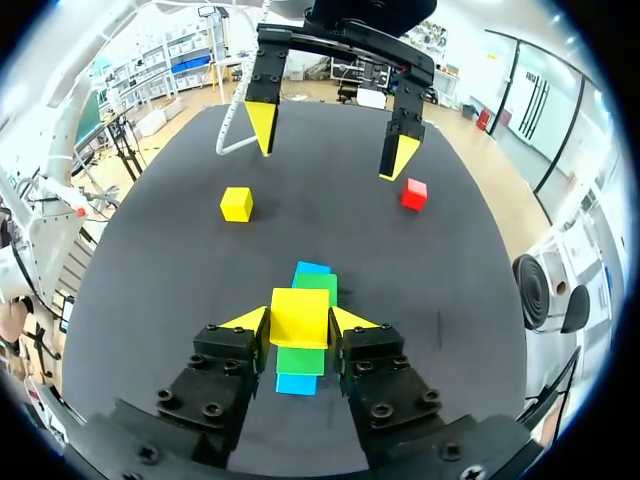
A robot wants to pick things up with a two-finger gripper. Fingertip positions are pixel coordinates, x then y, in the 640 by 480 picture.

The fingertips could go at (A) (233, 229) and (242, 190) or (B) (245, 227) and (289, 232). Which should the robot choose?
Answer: A

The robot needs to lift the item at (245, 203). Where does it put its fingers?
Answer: [[214, 206], [264, 216]]

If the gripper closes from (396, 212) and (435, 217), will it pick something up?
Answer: No

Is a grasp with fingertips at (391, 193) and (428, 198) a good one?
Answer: Yes

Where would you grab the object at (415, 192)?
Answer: [[395, 193], [427, 203]]

